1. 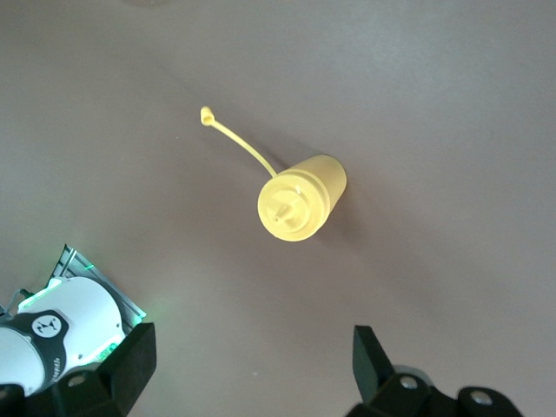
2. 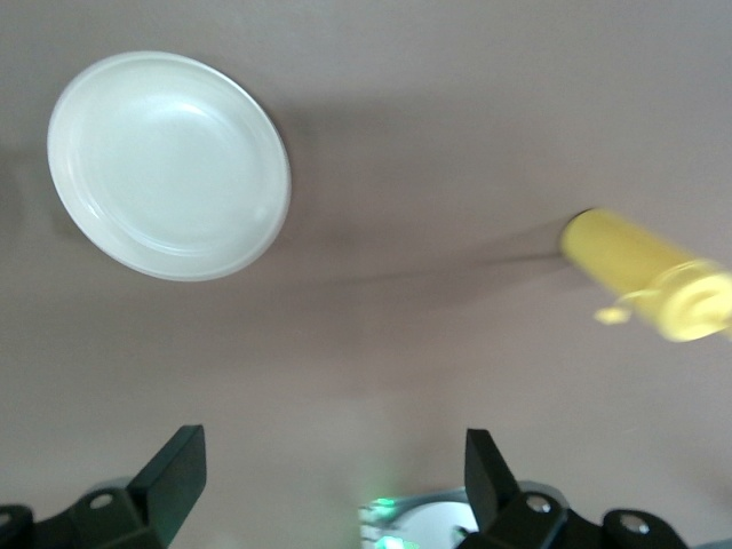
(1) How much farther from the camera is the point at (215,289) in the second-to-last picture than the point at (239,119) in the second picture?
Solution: 6.0 inches
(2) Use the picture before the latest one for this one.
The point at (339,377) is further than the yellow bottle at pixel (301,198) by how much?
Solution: 9.4 inches
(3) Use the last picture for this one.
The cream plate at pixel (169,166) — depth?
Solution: 16.1 inches
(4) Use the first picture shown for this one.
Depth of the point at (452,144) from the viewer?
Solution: 15.4 inches
